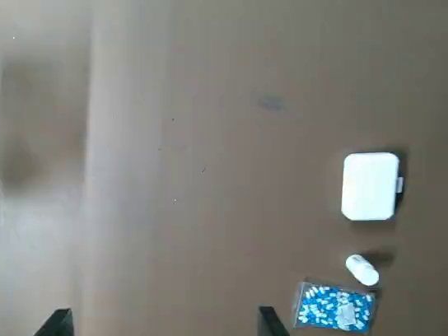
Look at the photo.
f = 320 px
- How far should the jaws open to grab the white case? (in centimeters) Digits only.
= 10.2
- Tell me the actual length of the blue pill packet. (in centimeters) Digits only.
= 14.4
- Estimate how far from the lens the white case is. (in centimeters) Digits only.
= 50.7
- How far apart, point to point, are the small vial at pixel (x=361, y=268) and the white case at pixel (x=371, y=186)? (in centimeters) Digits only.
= 14.1
